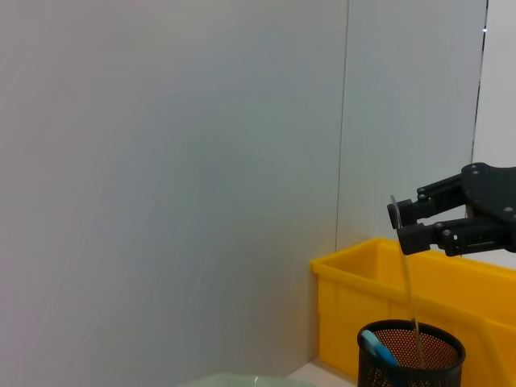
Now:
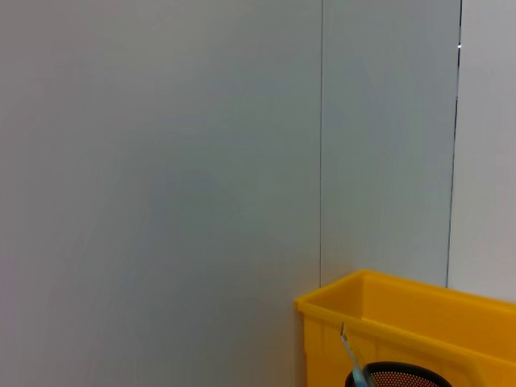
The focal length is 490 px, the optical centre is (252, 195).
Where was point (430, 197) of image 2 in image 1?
[448, 169]
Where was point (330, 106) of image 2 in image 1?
[353, 71]
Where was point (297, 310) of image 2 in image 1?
[312, 271]
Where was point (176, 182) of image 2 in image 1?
[201, 138]
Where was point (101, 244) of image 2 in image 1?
[130, 193]
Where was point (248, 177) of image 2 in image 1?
[270, 138]
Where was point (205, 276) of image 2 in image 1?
[226, 231]
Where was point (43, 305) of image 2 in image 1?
[75, 247]
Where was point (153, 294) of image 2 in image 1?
[177, 245]
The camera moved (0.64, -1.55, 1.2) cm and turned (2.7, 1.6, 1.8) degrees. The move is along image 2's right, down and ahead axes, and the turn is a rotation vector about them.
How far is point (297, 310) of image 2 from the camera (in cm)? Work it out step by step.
Same point in image 1: (312, 271)
Lens distortion: small
With the camera's turn undone = (312, 271) rotated by (-2.7, -1.6, -1.8) degrees = (301, 293)
Disparity in y = 293 - 310 = -17 px
Pixels from centre = 293 - 195 = 98 px
Depth = (focal length · move down - pixels from centre · move ahead) / disparity = (490 · (-1.55) - 98 · 1.2) / (-17) = (-759.5 - 117.6) / (-17) = -877.1 / (-17) = 51.6 cm
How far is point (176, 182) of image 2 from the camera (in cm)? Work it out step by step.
Same point in image 1: (201, 138)
Lens distortion: small
With the camera's turn undone = (201, 138) rotated by (-2.7, -1.6, -1.8) degrees = (186, 163)
Disparity in y = 163 - 182 = -19 px
Pixels from centre = 163 - 195 = -32 px
Depth = (focal length · move down - pixels from centre · move ahead) / disparity = (490 · (-1.55) - (-32) · 1.2) / (-19) = (-759.5 - (-38.4)) / (-19) = -721.1 / (-19) = 38.0 cm
